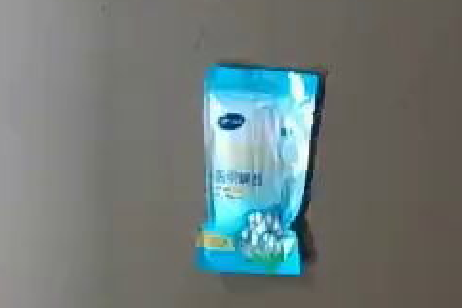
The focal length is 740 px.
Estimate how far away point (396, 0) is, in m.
0.60
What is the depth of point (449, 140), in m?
0.62
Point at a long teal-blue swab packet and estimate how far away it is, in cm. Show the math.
Pixel: (262, 117)
Endpoints: (248, 272), (264, 70)
Span in pixels = sqrt((264 - 248)^2 + (272 - 70)^2) = 203 px
True span: about 17.1 cm
Depth = focal length * true span / span in pixels = 740 * 17.1 / 203 = 62.3 cm
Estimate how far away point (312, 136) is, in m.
0.62
